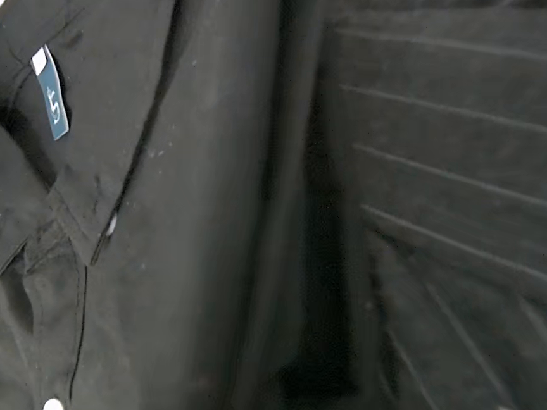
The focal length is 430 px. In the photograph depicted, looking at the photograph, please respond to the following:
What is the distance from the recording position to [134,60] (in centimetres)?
16.3

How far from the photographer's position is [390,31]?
125 millimetres

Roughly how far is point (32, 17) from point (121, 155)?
10.6 centimetres

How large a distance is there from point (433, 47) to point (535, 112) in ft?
0.085

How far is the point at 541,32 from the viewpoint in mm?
112

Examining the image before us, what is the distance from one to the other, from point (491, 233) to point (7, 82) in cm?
23.9

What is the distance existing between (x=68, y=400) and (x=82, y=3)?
0.164 m

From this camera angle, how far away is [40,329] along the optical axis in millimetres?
173

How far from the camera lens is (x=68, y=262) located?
173mm

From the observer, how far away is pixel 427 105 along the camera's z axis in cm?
11.9

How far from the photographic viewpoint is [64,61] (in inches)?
7.66

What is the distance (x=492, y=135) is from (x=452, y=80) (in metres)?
0.015

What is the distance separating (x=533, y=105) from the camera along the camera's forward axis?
0.112 m

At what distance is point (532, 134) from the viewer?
0.111 meters

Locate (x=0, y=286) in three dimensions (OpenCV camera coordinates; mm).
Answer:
(-140, 39, 191)

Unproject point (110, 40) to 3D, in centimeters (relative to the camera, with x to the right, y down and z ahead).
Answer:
(-6.8, -6.4, 16.9)

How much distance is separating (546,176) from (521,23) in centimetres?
3.2

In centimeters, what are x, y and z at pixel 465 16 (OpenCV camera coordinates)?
(4.2, -4.1, 11.8)
